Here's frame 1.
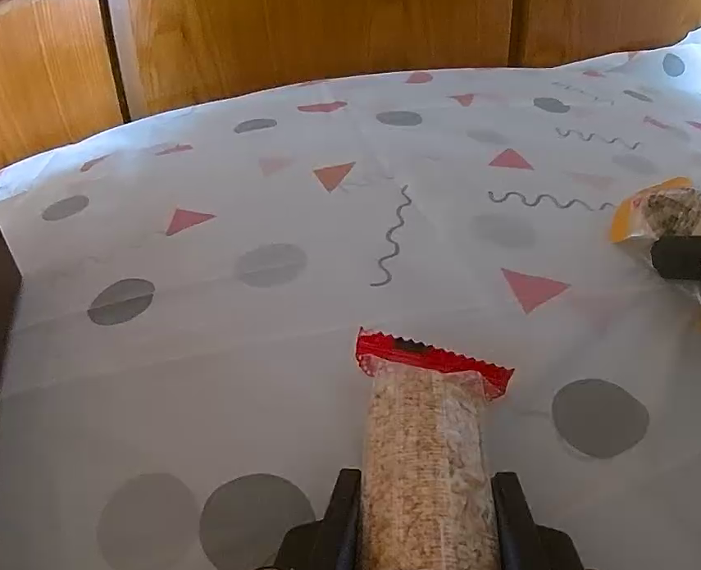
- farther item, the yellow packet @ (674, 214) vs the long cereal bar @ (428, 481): the yellow packet
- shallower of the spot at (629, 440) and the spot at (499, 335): the spot at (629, 440)
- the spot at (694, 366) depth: 14.1 centimetres
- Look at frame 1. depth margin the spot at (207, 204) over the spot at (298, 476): 12.9 centimetres
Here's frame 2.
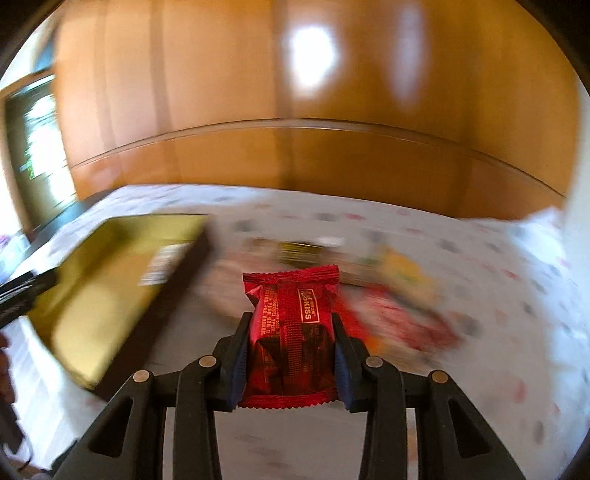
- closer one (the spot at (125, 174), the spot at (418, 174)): the spot at (418, 174)
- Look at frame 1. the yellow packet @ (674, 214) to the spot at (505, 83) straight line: 28.0 centimetres
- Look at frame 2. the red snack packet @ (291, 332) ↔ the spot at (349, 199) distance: 40.4 centimetres
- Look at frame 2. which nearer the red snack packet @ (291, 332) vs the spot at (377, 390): the spot at (377, 390)
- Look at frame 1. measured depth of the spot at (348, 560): 8.3 centimetres
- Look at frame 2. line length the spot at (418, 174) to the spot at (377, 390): 45.2 centimetres
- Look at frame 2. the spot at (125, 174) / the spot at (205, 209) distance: 58.1 centimetres
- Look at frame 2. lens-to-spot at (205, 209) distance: 44.2 centimetres
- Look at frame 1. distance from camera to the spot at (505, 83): 41.2 centimetres
